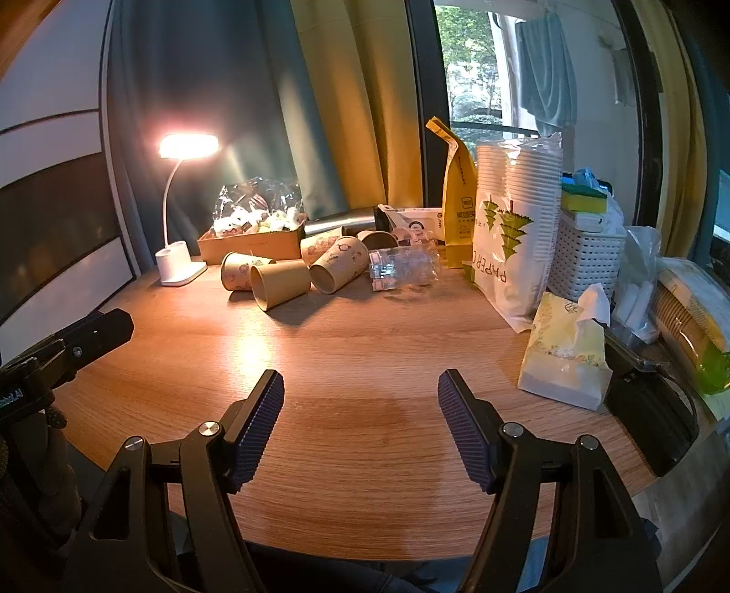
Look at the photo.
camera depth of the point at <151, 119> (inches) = 17.6
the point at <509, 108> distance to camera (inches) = 63.6
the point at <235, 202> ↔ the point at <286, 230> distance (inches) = 6.8
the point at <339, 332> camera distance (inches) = 13.9
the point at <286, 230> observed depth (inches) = 21.9
